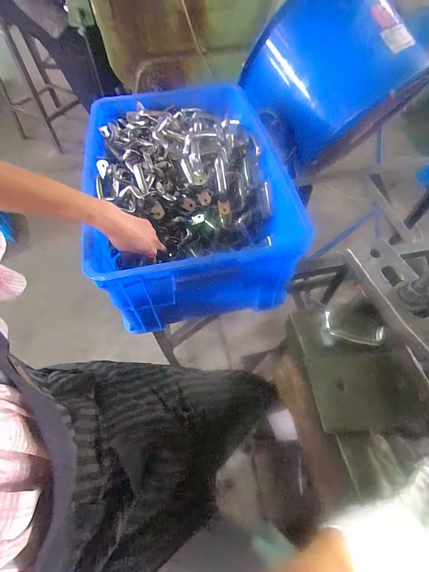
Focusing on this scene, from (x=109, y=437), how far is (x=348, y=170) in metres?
0.987

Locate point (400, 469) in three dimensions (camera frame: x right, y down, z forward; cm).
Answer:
(16.6, 16.4, 26.1)

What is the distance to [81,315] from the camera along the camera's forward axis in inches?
47.26

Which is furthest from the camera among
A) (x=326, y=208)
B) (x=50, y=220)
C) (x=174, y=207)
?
(x=326, y=208)

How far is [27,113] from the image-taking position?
1720mm

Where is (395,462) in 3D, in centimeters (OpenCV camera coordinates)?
(16.3, 15.8, 26.2)

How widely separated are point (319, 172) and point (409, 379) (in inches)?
32.01

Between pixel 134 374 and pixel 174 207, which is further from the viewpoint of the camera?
pixel 174 207

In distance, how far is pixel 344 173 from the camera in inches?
37.87

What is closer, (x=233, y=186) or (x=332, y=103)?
(x=233, y=186)

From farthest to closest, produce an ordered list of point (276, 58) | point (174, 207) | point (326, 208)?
point (326, 208), point (276, 58), point (174, 207)

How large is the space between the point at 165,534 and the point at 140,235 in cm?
42.0

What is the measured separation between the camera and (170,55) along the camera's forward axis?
1278mm

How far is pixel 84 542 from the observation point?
31.3cm

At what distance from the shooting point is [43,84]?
1.926m

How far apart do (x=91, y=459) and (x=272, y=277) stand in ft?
1.259

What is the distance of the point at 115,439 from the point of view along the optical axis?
359 millimetres

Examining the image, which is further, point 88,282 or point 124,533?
point 88,282

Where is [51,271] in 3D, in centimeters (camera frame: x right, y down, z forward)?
(-69.9, -6.3, 124.9)

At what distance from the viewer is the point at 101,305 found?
3.950 ft

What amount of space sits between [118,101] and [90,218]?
0.428 m

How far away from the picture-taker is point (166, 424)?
42.1cm

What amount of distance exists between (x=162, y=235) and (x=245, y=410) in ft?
1.251
